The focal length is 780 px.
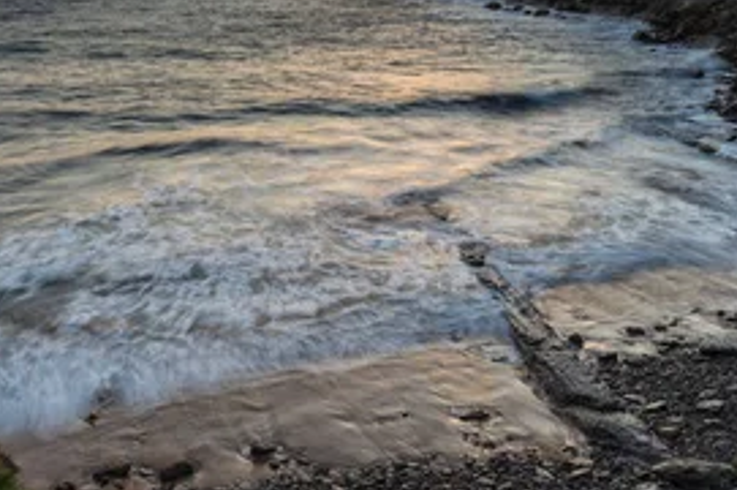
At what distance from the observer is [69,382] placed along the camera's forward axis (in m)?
9.13

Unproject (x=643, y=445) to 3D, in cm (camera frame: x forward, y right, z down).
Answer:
(820, 251, 184)

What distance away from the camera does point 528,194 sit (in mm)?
16804

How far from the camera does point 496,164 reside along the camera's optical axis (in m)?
19.2

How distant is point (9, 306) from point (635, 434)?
27.1ft

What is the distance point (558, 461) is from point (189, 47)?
3597cm

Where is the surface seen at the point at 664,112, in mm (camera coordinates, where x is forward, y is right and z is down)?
(24345, 8440, -3966)

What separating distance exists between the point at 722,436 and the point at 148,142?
15808 millimetres

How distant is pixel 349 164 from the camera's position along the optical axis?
18951 millimetres

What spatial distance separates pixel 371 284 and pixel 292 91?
17489 millimetres

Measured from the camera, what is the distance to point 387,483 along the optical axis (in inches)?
294

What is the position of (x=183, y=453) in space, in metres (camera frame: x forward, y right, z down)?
(7.83, -1.88, 2.07)

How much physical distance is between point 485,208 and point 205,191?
5.79 meters

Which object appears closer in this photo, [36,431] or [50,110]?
[36,431]

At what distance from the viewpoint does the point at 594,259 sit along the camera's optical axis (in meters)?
13.2

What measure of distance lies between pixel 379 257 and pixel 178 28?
40.9 meters

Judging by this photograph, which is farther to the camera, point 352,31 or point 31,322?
point 352,31

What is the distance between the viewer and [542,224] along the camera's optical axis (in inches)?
585

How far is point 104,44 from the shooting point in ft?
132

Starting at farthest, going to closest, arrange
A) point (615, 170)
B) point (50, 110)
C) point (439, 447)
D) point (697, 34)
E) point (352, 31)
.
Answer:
point (352, 31)
point (697, 34)
point (50, 110)
point (615, 170)
point (439, 447)

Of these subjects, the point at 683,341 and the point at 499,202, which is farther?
the point at 499,202

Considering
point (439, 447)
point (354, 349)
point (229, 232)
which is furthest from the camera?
point (229, 232)

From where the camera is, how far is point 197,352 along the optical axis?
9922mm
